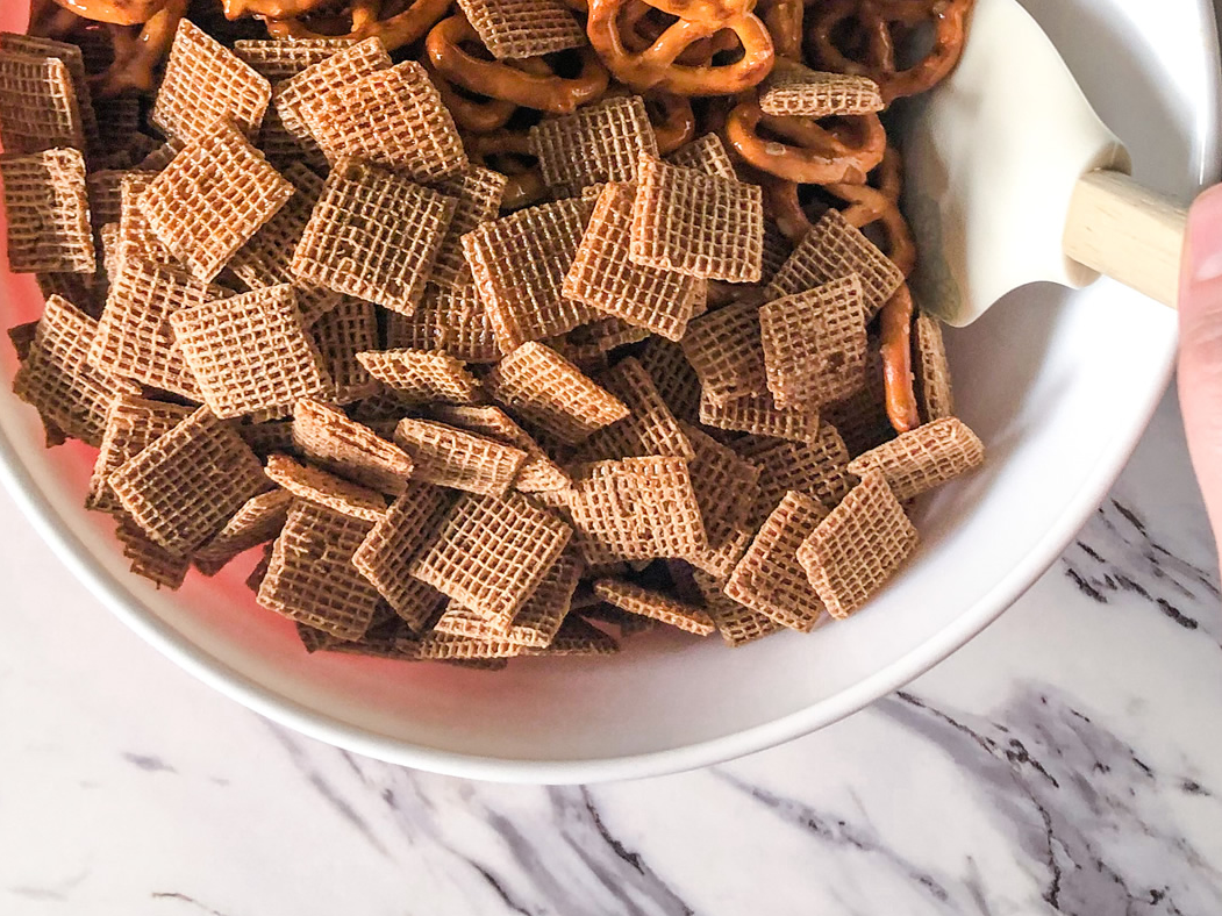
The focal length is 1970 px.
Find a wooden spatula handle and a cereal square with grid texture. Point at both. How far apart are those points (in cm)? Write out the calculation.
Wooden spatula handle: pixel (1127, 234), depth: about 34.6 cm
Cereal square with grid texture: pixel (376, 112), depth: about 35.2 cm
Difference across the image: about 13.5 cm
Depth difference = 35.2 - 34.6 = 0.6 cm
Straight-line distance = sqrt(difference across the image^2 + depth difference^2) = sqrt(13.5^2 + 0.6^2) = 13.5 cm
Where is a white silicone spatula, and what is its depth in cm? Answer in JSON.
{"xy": [1022, 174], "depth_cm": 36.8}
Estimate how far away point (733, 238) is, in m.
0.357
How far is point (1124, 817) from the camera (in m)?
0.442
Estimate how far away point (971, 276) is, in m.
0.384
